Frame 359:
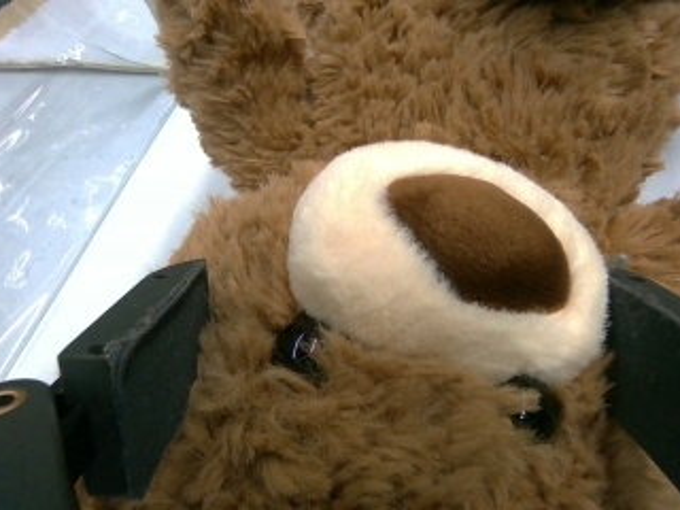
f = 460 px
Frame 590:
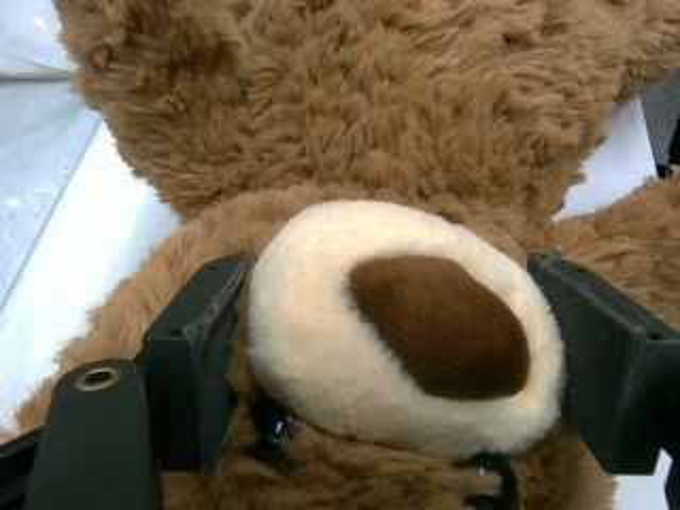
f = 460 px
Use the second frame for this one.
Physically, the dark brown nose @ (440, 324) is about 3 centimetres in length.
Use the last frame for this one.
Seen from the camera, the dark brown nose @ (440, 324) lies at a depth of 8 centimetres.
